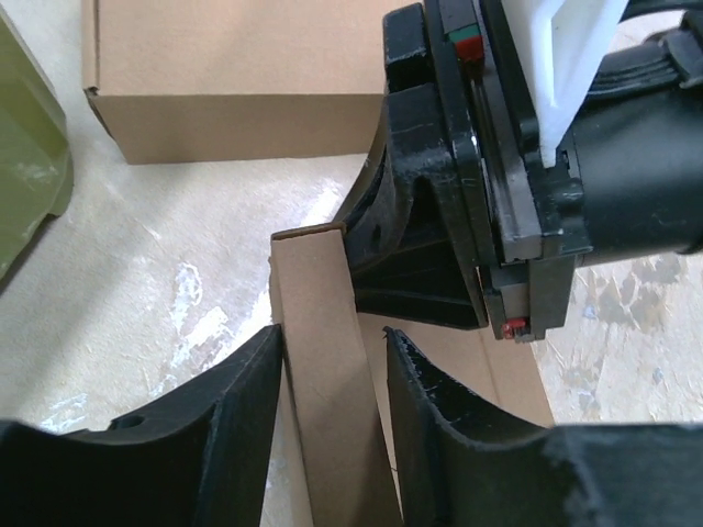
- the spot at <635, 41> observed depth (centimeters): 32.0
- depth of the paper box seen at <319, 307> (centimeters): 13.3
- farther from viewpoint the spot at <627, 295> vs the spot at <583, 159>: spot at <627, 295>
- the spot at <280, 187> observed depth (centimeters): 23.3
- 3D dist the paper box seen at <319, 307> to the spot at <53, 193> (centimeters): 13.5
- camera range to the spot at <53, 193> (centimeters): 18.1
- estimated depth of the spot at <248, 59> (centimeters): 19.3
- spatial distance the spot at <627, 295> to the spot at <248, 59> (centimeters): 25.0
